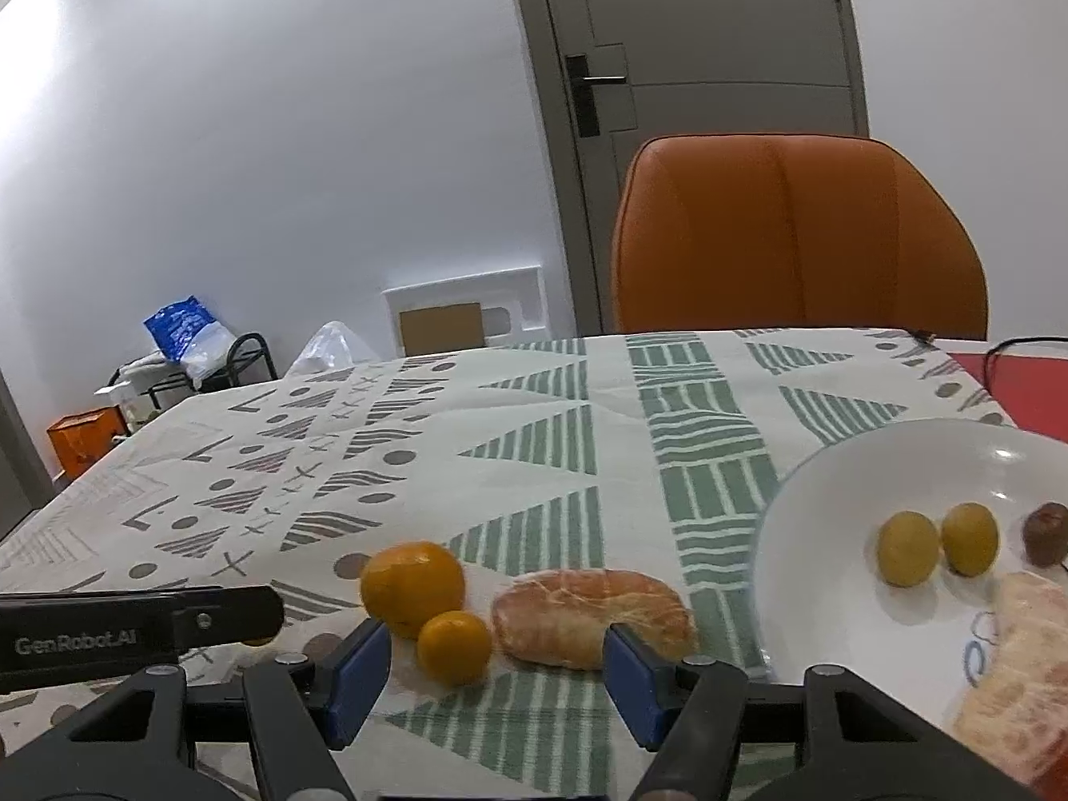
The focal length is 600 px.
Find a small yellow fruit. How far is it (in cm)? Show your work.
Location: (456, 645)
Edges: (416, 648), (491, 648)
Apparent size = 491 - 416 = 75 px
Real size ~ 2.4 cm
Distance = focal length * real size / apparent size = 600 * 2.4 / 75 = 19.2 cm
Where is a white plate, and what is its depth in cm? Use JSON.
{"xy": [820, 602], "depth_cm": 16.7}
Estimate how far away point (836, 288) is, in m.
0.597
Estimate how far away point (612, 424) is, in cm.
31.8
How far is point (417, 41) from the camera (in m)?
1.252
